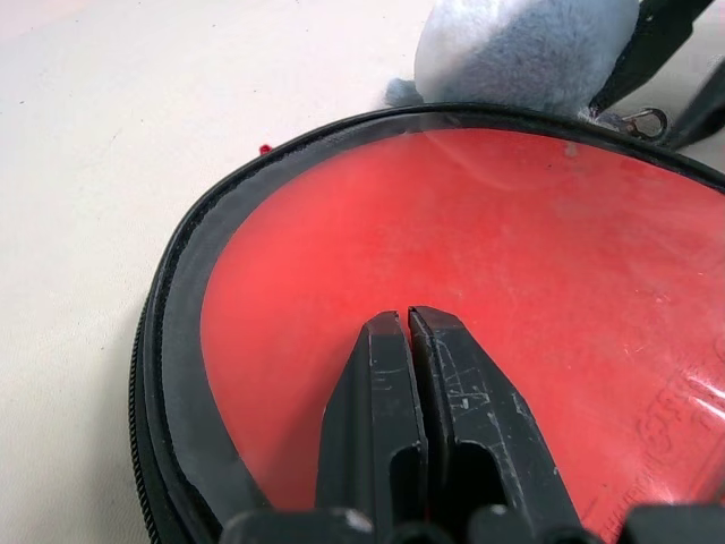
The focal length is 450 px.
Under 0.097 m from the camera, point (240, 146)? Nope.
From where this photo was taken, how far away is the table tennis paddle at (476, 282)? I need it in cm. ~12.4 cm.
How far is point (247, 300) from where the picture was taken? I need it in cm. ~11.7 cm.
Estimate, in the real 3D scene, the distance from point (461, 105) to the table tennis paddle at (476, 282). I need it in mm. ~77 mm.
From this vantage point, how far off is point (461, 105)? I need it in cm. ~16.5 cm.
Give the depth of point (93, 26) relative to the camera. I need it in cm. ~33.7 cm.
